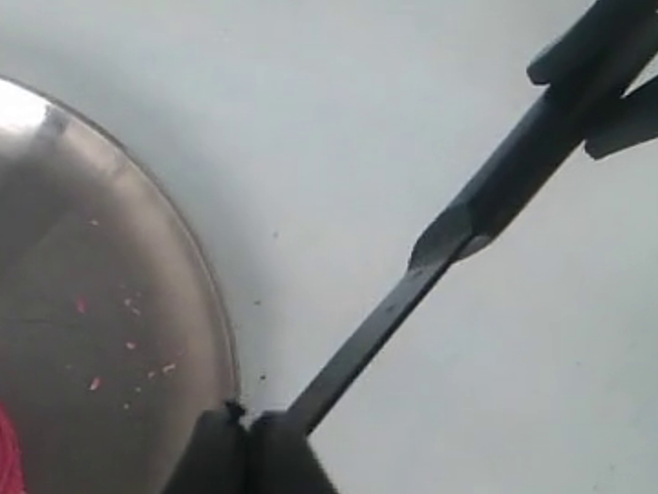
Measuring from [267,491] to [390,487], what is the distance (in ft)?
0.868

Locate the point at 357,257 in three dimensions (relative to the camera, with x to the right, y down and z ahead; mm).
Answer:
(12, 4, 388)

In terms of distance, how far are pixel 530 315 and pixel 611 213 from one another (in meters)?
0.076

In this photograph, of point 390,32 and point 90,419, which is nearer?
point 90,419

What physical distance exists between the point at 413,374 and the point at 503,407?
0.039m

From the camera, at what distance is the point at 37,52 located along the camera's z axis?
1.249 ft

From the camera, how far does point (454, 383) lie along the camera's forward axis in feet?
1.233

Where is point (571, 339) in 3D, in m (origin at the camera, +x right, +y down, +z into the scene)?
(0.104, 0.040, 0.404)

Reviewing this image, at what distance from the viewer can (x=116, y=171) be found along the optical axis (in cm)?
35.1

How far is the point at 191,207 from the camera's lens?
1.223 ft

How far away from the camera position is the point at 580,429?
0.386 meters

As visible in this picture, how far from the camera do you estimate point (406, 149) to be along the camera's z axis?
16.60 inches

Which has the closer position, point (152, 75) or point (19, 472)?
point (19, 472)

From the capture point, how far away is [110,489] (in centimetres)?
31.2

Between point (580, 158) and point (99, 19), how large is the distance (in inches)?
9.39

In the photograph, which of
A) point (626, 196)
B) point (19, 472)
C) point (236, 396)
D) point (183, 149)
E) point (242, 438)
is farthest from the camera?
point (626, 196)

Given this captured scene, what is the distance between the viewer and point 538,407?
1.259 feet

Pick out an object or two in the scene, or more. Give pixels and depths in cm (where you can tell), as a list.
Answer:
- black knife (424,279)
- steel plate (112,189): 35.1 cm
